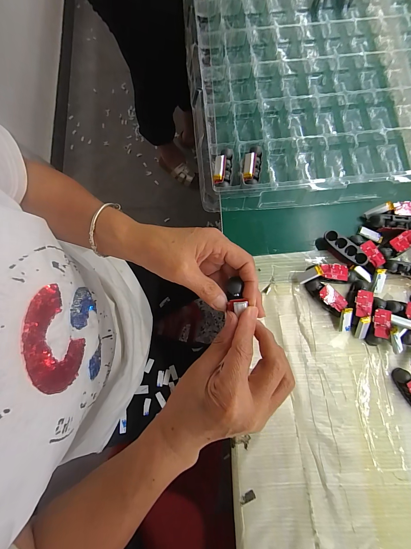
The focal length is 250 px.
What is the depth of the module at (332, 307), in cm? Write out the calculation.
Opposite edges: (308, 281), (349, 330)
Physical span ~ 8.6 cm
Apparent span = sqrt((349 - 308)**2 + (330 - 281)**2) = 64 px
Depth = focal length * physical span / apparent span = 250 * 8.6 / 64 = 33.6 cm
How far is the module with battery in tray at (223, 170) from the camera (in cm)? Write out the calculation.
Opposite edges: (224, 149), (221, 186)
Physical span ~ 5.5 cm
Apparent span = sqrt((224 - 221)**2 + (186 - 149)**2) = 37 px
Depth = focal length * physical span / apparent span = 250 * 5.5 / 37 = 37.2 cm
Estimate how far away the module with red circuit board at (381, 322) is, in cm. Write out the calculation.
Opposite edges: (384, 300), (374, 346)
Physical span ~ 6.3 cm
Apparent span = sqrt((384 - 374)**2 + (346 - 300)**2) = 47 px
Depth = focal length * physical span / apparent span = 250 * 6.3 / 47 = 33.5 cm
